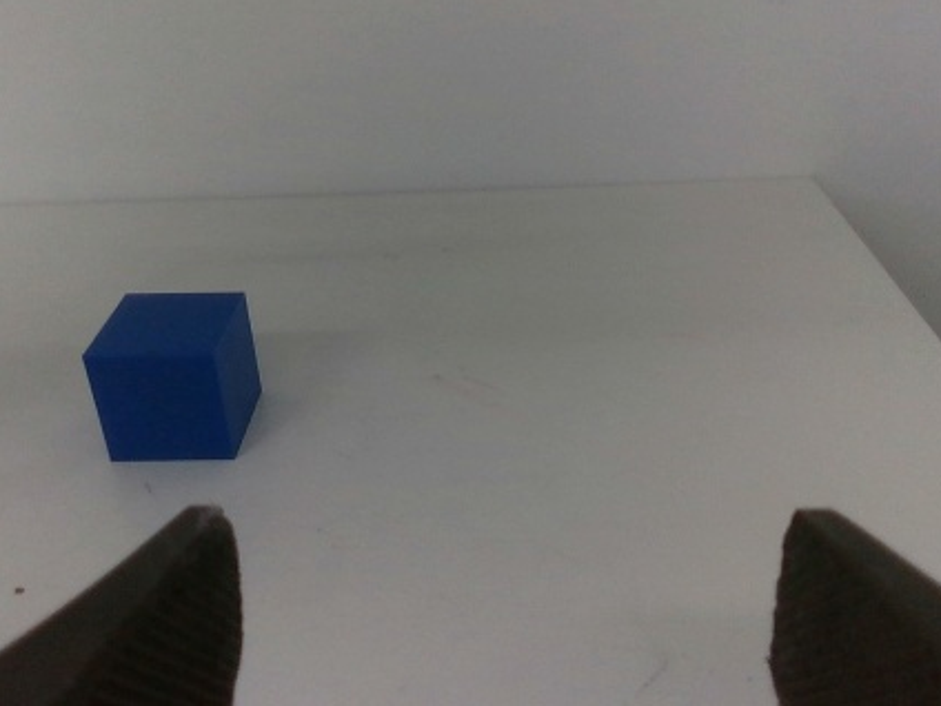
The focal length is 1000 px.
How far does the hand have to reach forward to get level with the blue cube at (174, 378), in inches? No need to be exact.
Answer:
10 inches
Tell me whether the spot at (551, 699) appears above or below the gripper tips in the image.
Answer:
below
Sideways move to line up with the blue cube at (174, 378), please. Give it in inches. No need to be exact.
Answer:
5 inches to the left
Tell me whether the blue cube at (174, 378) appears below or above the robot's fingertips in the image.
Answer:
above
